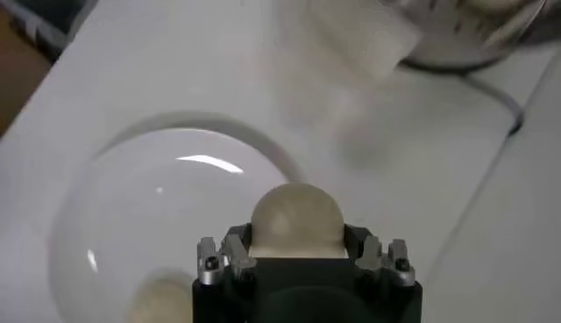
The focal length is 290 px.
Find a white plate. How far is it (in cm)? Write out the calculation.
Location: (176, 185)
Edges: (57, 306), (226, 136)
Apparent span = √((226 − 57)² + (306 − 136)²) = 240 px
Real span ≈ 29.6 cm
Depth = focal length × real span ÷ apparent span = 290 × 29.6 ÷ 240 = 35.8 cm
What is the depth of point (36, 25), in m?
0.78
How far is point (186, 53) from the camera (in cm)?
37.6
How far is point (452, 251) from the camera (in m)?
0.47
